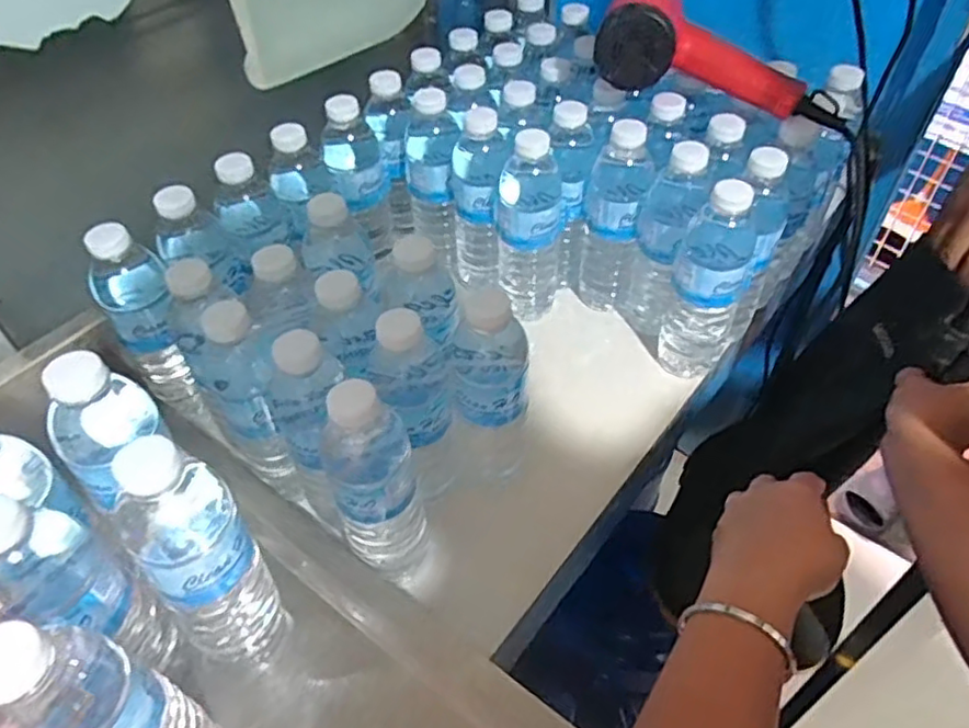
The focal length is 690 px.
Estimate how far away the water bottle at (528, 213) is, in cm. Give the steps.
Edges: (528, 128), (528, 320)
True size: about 19.2 cm
Size in the image = 320 - 128 = 192 px
Depth = focal length * true size / size in the image = 690 * 19.2 / 192 = 69.0 cm
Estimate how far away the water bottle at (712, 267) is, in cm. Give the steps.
Edges: (734, 179), (688, 378)
True size: about 18.5 cm
Size in the image = sqrt((734 - 688)^2 + (378 - 179)^2) = 204 px
Depth = focal length * true size / size in the image = 690 * 18.5 / 204 = 62.6 cm
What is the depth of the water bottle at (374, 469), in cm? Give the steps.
Edges: (350, 379), (394, 582)
True size: about 14.2 cm
Size in the image = sqrt((394 - 350)^2 + (582 - 379)^2) = 208 px
Depth = focal length * true size / size in the image = 690 * 14.2 / 208 = 47.1 cm
